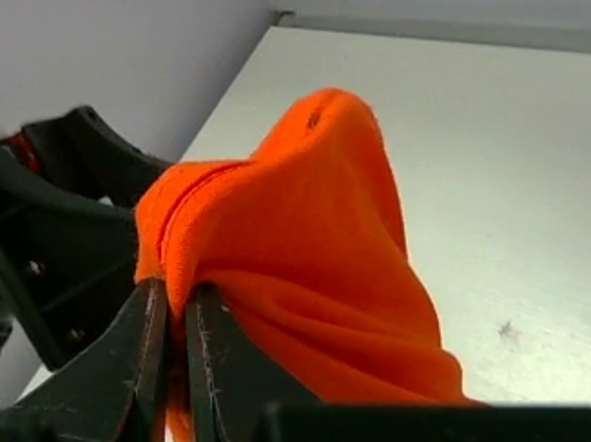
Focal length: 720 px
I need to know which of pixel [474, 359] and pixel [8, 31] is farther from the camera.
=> Pixel [8, 31]
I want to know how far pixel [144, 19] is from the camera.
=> ~85.2 centimetres
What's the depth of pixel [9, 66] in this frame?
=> ~75.3 centimetres
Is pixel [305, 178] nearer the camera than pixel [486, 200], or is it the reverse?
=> Pixel [305, 178]
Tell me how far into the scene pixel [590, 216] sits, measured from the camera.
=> ~58.2 centimetres
